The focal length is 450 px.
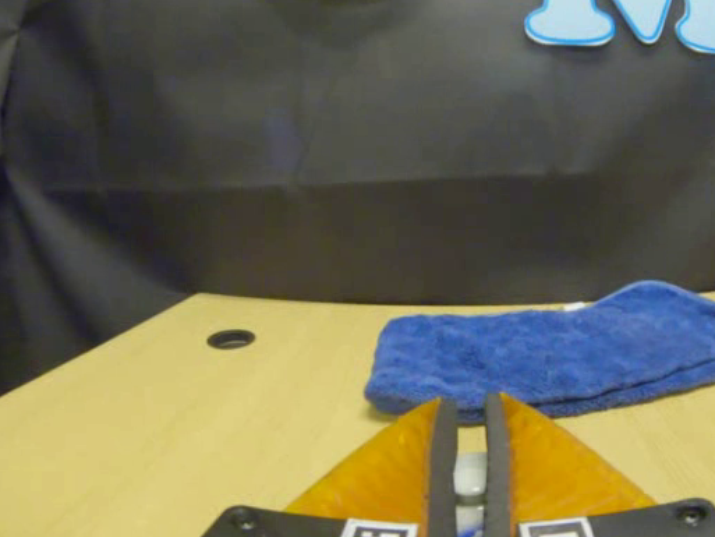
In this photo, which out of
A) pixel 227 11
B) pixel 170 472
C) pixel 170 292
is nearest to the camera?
pixel 170 472

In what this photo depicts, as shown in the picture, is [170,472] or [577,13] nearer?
[170,472]

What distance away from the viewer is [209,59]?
537mm

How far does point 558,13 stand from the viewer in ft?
1.454

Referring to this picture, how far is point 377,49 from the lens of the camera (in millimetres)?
514

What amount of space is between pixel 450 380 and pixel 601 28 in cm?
51.8

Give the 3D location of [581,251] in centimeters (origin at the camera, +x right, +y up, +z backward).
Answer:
(29.2, 1.9, -53.0)

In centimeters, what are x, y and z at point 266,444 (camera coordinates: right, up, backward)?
(-7.7, -15.5, -32.0)

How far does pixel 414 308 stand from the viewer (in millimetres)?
603

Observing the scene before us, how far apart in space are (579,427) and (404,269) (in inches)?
13.72

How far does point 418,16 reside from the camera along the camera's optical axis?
49.0 centimetres

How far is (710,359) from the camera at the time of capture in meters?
0.296

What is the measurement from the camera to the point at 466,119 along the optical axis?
51.3cm

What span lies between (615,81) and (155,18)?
2.201 ft

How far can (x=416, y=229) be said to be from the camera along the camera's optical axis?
572 millimetres

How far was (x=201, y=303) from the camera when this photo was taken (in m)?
0.659

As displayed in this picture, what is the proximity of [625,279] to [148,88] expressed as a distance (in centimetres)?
74.8

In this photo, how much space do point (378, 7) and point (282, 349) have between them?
1.639 feet

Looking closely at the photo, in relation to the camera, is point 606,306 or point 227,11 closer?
point 606,306

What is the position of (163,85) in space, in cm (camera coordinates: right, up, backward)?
(-29.7, 27.7, -55.5)

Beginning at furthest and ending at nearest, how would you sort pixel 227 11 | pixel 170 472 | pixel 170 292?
pixel 170 292 > pixel 227 11 > pixel 170 472

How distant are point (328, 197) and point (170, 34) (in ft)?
1.204

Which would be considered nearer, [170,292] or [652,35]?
[652,35]
